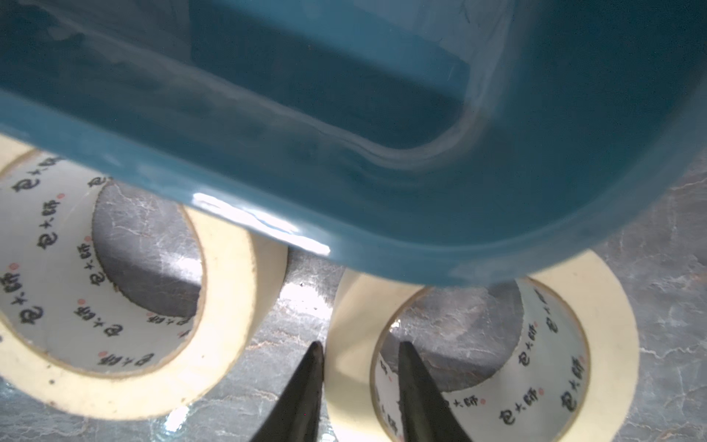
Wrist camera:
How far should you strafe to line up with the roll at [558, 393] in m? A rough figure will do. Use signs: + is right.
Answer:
0.08
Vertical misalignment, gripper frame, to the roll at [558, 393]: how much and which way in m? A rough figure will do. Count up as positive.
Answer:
-0.02
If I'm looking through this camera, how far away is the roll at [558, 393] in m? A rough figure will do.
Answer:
0.10
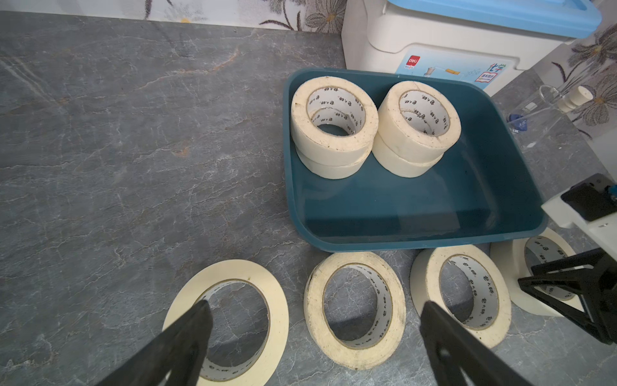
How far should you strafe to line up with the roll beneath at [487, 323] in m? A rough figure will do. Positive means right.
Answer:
0.21
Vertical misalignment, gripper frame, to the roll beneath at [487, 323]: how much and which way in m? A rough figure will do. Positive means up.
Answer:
-0.16
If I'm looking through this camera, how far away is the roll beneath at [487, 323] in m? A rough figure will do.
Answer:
0.25
